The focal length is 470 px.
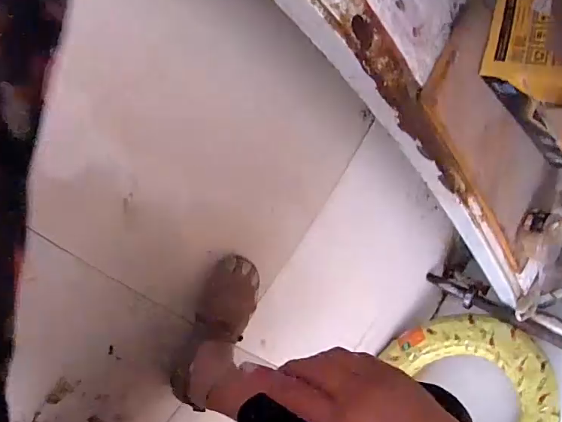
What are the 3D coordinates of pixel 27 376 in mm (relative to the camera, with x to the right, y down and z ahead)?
(-351, 245, 564)

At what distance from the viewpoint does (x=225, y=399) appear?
2.047ft

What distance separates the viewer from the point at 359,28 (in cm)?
45.2

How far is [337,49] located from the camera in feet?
1.505

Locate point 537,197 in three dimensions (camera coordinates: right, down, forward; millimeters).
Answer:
(470, -19, 745)

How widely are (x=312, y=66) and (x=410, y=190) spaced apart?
36.6 cm

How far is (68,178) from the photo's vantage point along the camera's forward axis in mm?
530

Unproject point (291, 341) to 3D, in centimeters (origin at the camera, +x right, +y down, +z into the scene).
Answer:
(2.6, 23.7, 83.5)

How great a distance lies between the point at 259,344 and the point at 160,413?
0.207 m

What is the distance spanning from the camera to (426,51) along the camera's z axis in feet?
1.713

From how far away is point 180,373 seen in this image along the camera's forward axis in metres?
0.678

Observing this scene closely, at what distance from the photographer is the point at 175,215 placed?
63.0 centimetres

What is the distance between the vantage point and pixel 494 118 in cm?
61.3

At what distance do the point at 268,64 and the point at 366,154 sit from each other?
0.287 meters

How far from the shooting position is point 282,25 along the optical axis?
0.590m

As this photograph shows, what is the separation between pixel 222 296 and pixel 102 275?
0.189 m
